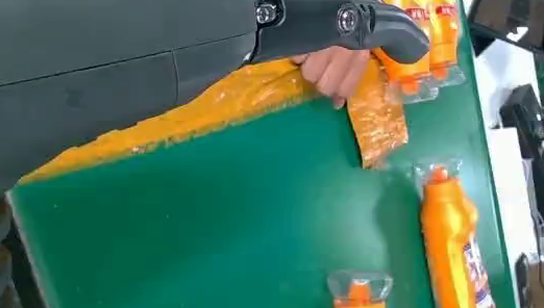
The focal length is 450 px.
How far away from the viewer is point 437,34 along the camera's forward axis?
0.529 metres

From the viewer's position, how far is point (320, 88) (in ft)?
1.409

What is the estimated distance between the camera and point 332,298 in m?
0.442

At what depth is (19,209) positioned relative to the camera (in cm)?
25.9

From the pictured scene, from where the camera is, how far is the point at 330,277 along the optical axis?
1.444 feet

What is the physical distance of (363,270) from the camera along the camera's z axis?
48.7 centimetres
